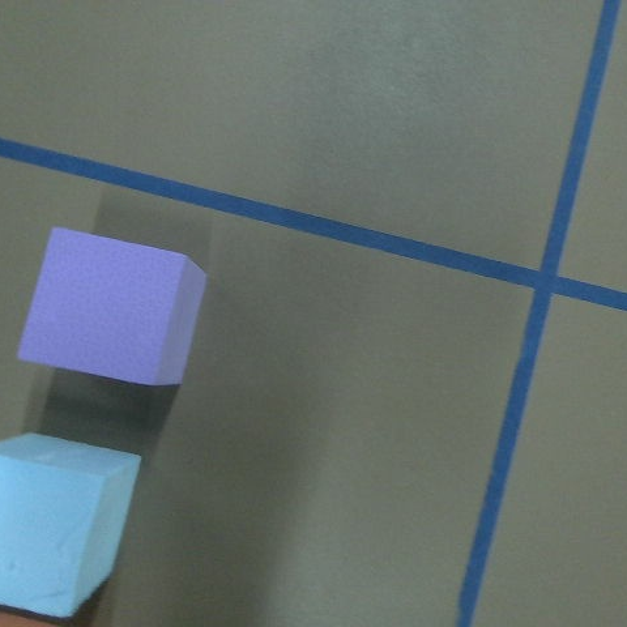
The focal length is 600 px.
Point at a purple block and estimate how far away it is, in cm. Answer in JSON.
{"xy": [112, 306], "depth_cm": 26.5}
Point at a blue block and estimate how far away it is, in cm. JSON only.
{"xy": [37, 521], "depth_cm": 26.0}
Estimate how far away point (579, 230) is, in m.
0.338
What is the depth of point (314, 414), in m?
0.324
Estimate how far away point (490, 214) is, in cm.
33.7
